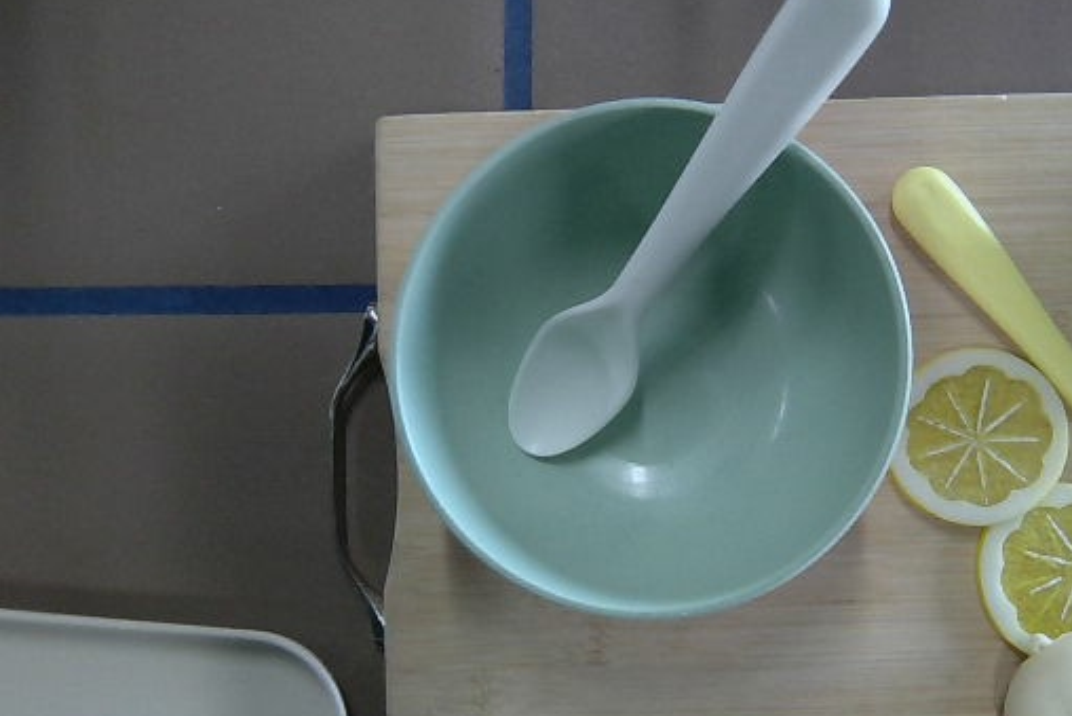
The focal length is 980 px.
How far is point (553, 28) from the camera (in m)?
0.34
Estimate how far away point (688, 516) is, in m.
0.29
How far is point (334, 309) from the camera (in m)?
0.34
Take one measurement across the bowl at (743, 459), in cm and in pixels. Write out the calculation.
True span ~ 13.4 cm
Opposite edges: (415, 258), (886, 465)
Span in pixels = sqrt((886 - 415)**2 + (465 - 258)**2) = 514 px
